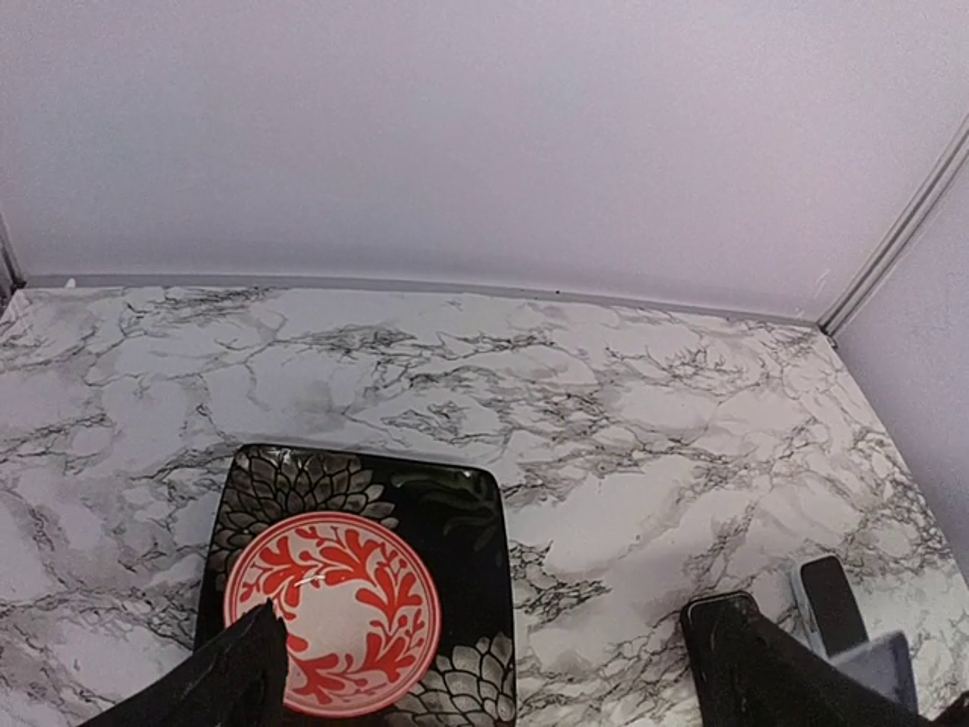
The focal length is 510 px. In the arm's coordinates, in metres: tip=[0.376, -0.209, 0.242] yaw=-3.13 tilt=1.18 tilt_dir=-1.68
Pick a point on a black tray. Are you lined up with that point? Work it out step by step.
Black tray: pixel (442, 508)
Spot straight below the gripper: (394, 710)
Offset right in the image ≈ 0.024 m
Offset up in the image ≈ 0.143 m
Image right, in the arm's axes = (cos(yaw), sin(yaw)) = (cos(-3.13), sin(-3.13)) = (-1.000, -0.012)
Image up, in the arm's axes = (-sin(yaw), cos(yaw)) = (0.012, -1.000)
Move = offset right * image right + offset up * image up = 0.024 * (-1.000, -0.012) + 0.143 * (0.012, -1.000) = (-0.022, -0.143) m
Target = tip + move = (0.376, -0.209) + (-0.022, -0.143) = (0.354, -0.352) m
Distance to move = sqrt((-0.022)^2 + (-0.143)^2) = 0.145 m
Lined up (within 0.02 m)? 0.145 >= 0.02, so no
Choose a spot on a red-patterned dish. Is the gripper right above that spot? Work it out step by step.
Red-patterned dish: pixel (352, 589)
Spot straight below the gripper: (394, 710)
Offset right in the image ≈ -0.031 m
Offset up in the image ≈ 0.071 m
Image right, in the arm's axes = (cos(yaw), sin(yaw)) = (cos(-3.13), sin(-3.13)) = (-1.000, -0.012)
Image up, in the arm's axes = (-sin(yaw), cos(yaw)) = (0.012, -1.000)
Move = offset right * image right + offset up * image up = -0.031 * (-1.000, -0.012) + 0.071 * (0.012, -1.000) = (0.032, -0.071) m
Target = tip + move = (0.376, -0.209) + (0.032, -0.071) = (0.408, -0.280) m
Distance to move = sqrt(0.032^2 + (-0.071)^2) = 0.078 m
Lined up (within 0.02 m)? 0.078 >= 0.02, so no
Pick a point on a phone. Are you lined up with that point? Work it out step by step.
Phone: pixel (822, 589)
Spot straight below the gripper: (394, 710)
Offset right in the image ≈ 0.379 m
Offset up in the image ≈ 0.082 m
Image right, in the arm's axes = (cos(yaw), sin(yaw)) = (cos(-3.13), sin(-3.13)) = (-1.000, -0.012)
Image up, in the arm's axes = (-sin(yaw), cos(yaw)) = (0.012, -1.000)
Move = offset right * image right + offset up * image up = 0.379 * (-1.000, -0.012) + 0.082 * (0.012, -1.000) = (-0.378, -0.087) m
Target = tip + move = (0.376, -0.209) + (-0.378, -0.087) = (-0.002, -0.296) m
Distance to move = sqrt((-0.378)^2 + (-0.087)^2) = 0.388 m
Lined up (within 0.02 m)? 0.388 >= 0.02, so no
